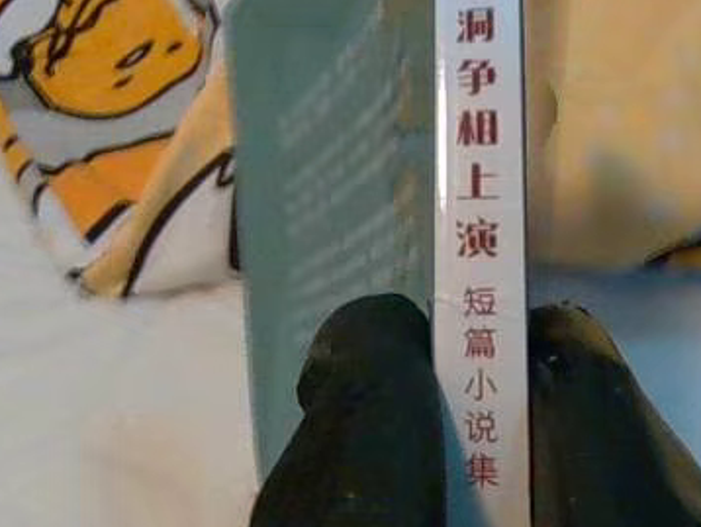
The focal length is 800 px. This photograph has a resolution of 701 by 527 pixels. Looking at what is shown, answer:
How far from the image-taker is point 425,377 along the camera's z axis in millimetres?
79

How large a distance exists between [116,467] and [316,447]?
0.259 meters

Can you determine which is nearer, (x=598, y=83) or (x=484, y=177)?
(x=484, y=177)

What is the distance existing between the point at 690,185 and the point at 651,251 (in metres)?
0.027

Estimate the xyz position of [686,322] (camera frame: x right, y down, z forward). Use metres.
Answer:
(0.123, 0.022, 0.287)

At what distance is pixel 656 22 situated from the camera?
1.104 feet

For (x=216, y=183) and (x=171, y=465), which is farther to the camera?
(x=216, y=183)

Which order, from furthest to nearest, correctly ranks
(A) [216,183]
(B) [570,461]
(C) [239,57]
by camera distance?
(A) [216,183] > (C) [239,57] > (B) [570,461]

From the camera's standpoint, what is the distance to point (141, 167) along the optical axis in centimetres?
41.3

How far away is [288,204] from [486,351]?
0.485ft

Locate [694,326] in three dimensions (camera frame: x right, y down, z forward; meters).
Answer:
(0.126, 0.023, 0.285)

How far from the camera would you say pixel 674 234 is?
279 mm

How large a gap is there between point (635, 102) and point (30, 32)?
1.295 ft

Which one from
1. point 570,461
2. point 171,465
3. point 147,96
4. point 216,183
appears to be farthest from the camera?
point 147,96

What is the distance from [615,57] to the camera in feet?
1.082

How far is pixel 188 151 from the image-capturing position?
1.217 ft

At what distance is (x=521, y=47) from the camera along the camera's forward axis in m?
0.087

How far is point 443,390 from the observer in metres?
0.080

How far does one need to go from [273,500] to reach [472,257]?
1.24 inches

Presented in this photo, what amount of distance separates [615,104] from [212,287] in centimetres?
18.6

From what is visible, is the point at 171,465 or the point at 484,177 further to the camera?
the point at 171,465

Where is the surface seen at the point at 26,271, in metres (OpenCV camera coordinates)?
(-0.156, 0.004, 0.395)

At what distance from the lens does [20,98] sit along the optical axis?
0.486 metres
